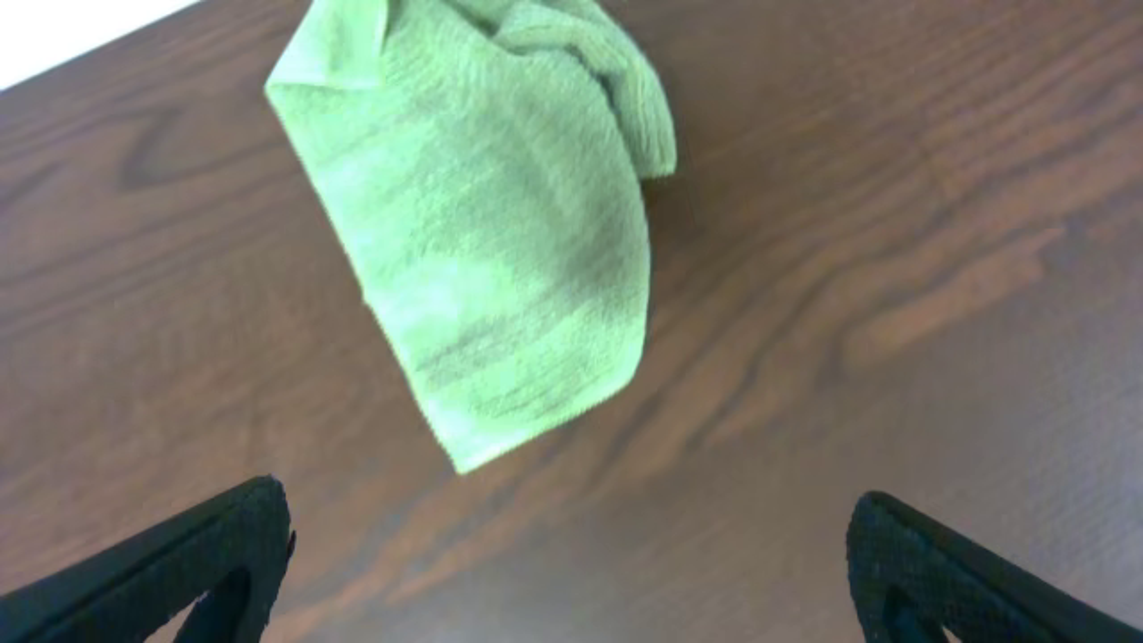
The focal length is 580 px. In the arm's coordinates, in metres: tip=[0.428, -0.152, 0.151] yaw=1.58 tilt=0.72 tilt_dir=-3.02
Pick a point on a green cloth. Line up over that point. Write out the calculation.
Green cloth: at (474, 113)
Where the gripper would land: (605, 505)
Offset right in the picture ≈ -0.062 m
Offset up in the picture ≈ 0.186 m
Picture right, in the arm's axes = (cos(yaw), sin(yaw)) = (cos(1.58), sin(1.58)) = (-0.009, 1.000)
Picture up, in the arm's axes = (-sin(yaw), cos(yaw)) = (-1.000, -0.009)
Move = offset right × picture right + offset up × picture up = -0.062 × (-0.009, 1.000) + 0.186 × (-1.000, -0.009) = (-0.185, -0.064) m
New position = tip + move = (0.428, -0.152) + (-0.185, -0.064) = (0.243, -0.216) m
Distance to move = √((-0.185)² + (-0.064)²) = 0.196 m
Lined up to begin with (within 0.02 m)? 0.196 ≥ 0.02, so no
